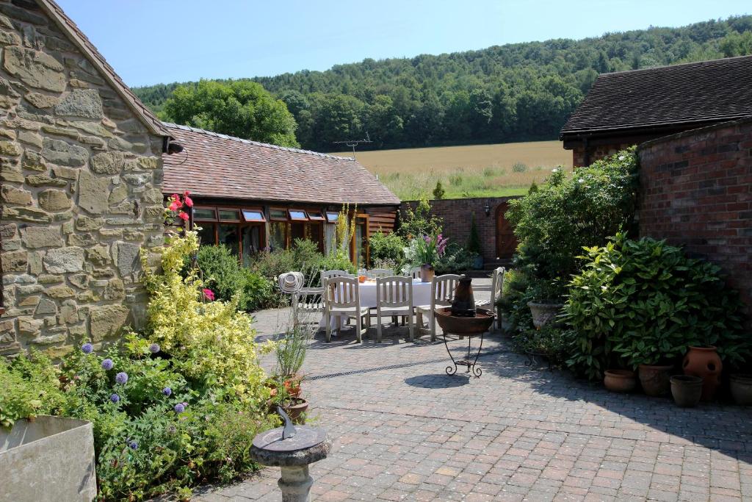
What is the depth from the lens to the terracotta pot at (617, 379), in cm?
616.8
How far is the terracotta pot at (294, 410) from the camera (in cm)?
500.0
